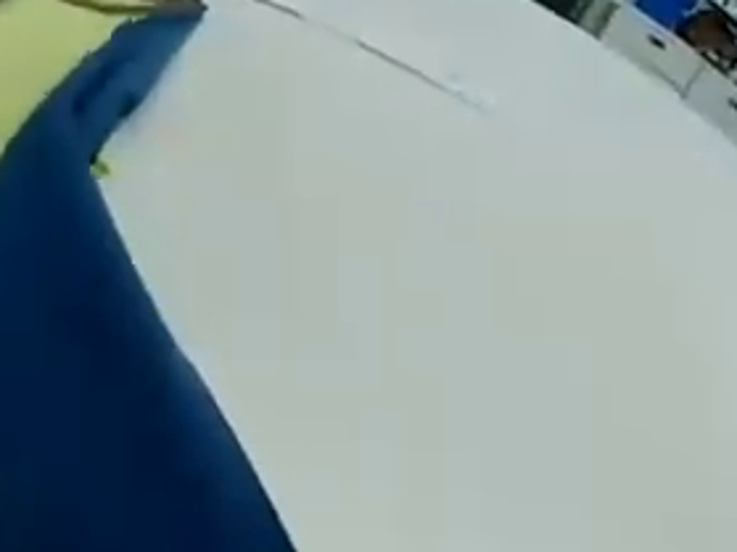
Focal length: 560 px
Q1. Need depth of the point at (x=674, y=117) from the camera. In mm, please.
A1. The point at (x=674, y=117) sits 722 millimetres from the camera.

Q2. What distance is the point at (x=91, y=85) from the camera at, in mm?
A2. The distance between the lens and the point at (x=91, y=85) is 249 millimetres.

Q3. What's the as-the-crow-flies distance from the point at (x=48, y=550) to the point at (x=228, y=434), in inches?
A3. The vector from the point at (x=48, y=550) to the point at (x=228, y=434) has a length of 2.5 inches.

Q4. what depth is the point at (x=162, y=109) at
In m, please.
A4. The point at (x=162, y=109) sits 0.286 metres from the camera.

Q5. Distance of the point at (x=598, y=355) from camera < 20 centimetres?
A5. no

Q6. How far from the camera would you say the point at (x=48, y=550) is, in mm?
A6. Looking through the camera, the point at (x=48, y=550) is about 123 millimetres away.

